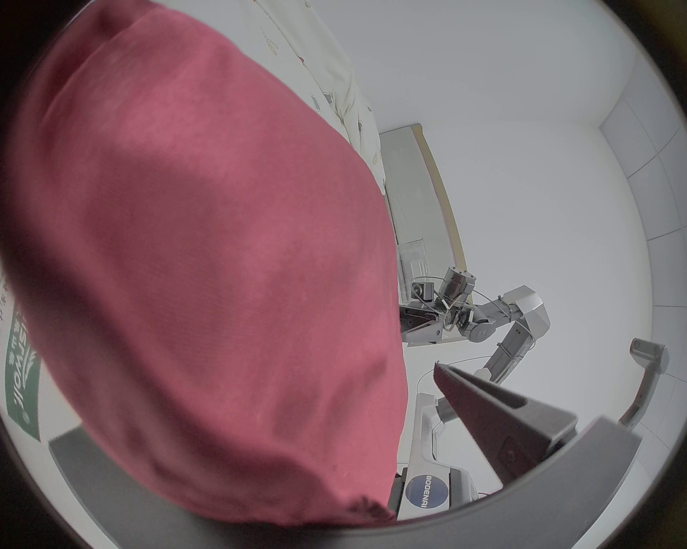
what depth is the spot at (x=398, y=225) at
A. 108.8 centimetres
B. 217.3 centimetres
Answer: A
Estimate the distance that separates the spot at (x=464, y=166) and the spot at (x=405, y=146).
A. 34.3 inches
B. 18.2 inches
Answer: B
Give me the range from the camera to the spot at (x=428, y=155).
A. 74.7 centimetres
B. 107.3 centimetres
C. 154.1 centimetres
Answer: B
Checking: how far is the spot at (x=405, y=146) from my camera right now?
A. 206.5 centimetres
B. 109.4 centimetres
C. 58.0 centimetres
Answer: B
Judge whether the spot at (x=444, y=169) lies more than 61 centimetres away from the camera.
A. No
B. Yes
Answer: B
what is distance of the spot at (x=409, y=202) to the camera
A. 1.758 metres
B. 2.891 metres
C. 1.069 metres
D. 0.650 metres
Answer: C
